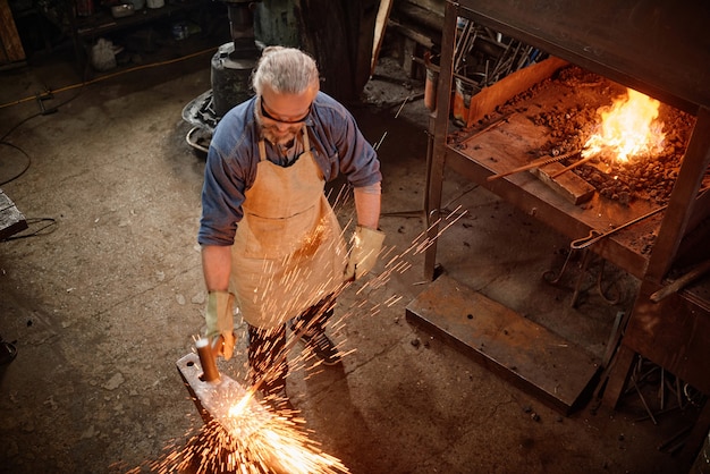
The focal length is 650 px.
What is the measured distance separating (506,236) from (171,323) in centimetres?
246

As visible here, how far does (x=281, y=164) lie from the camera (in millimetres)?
2875

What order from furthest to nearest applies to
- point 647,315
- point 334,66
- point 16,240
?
1. point 334,66
2. point 16,240
3. point 647,315

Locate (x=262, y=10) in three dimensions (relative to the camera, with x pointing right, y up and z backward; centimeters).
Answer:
(-81, 198, -571)

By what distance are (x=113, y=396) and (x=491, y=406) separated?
2194 mm

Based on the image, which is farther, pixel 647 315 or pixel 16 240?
pixel 16 240

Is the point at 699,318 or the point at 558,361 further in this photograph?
the point at 558,361

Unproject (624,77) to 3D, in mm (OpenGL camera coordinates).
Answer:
(1159, 685, -2807)

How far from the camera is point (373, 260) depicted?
11.4ft

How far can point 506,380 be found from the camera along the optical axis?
12.8ft

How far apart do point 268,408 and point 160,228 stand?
1988mm

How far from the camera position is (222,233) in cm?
281

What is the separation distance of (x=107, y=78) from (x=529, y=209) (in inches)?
196

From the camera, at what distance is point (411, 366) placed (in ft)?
13.0

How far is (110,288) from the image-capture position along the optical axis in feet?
14.7

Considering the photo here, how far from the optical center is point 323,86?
5.79m

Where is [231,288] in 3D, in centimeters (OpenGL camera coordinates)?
(-64, -27, -339)

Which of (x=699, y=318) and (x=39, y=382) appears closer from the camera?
(x=699, y=318)

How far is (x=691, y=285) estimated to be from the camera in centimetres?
310

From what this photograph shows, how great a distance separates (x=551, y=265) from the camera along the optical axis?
15.1 ft

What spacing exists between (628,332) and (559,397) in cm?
55

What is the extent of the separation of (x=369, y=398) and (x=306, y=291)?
2.73 ft

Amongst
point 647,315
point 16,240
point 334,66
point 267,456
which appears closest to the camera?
point 267,456
